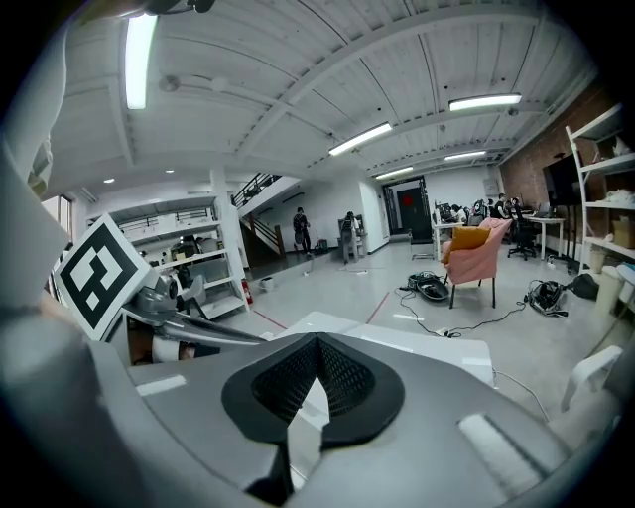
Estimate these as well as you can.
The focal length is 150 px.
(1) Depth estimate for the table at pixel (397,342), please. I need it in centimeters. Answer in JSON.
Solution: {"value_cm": 59}
